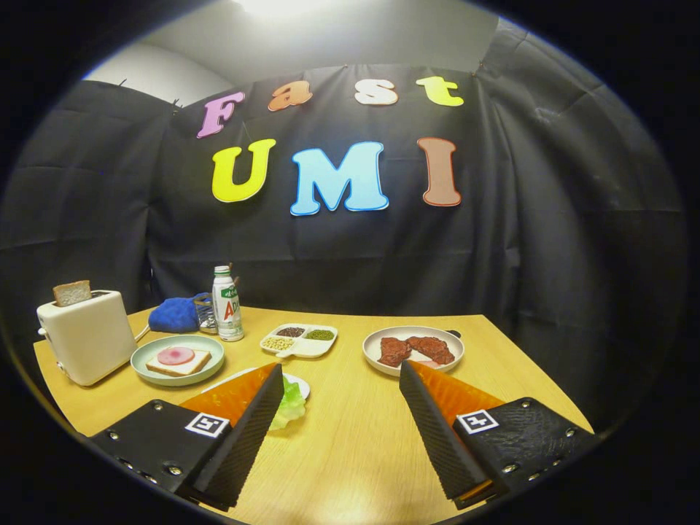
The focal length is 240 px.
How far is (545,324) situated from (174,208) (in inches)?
52.55

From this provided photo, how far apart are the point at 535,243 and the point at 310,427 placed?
2.214 ft

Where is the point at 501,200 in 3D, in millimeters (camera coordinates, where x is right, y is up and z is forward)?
(422, 204, 550)

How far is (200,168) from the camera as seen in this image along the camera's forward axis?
0.700 metres

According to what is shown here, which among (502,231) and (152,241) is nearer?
(502,231)

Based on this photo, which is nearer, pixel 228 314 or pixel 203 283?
pixel 228 314

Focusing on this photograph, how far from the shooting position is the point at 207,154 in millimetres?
685

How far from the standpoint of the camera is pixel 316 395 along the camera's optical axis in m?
0.259

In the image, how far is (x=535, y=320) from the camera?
497mm

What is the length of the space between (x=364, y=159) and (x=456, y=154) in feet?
0.866

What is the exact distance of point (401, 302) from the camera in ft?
2.062

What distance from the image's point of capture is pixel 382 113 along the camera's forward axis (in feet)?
1.788

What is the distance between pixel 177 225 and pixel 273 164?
0.476 metres

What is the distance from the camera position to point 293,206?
64.2 cm

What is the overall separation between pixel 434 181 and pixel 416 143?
0.456ft

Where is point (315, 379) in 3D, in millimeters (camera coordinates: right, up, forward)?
(-48, -188, 295)

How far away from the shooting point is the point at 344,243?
2.076 feet

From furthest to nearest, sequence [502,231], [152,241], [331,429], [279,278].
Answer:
[152,241] > [279,278] > [502,231] > [331,429]

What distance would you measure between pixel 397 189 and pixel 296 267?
1.202 feet

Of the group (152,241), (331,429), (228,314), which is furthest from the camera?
(152,241)

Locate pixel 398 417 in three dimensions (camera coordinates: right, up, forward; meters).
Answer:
(0.057, -0.202, 0.214)

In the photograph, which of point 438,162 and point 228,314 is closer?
point 228,314

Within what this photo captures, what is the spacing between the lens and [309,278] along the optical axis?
653 millimetres
